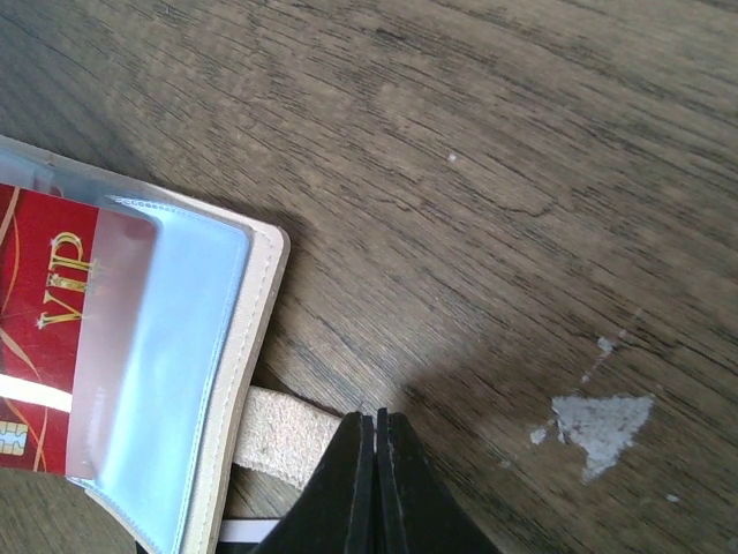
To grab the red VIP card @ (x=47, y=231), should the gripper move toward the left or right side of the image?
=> left
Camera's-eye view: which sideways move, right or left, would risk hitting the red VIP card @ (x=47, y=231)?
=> left
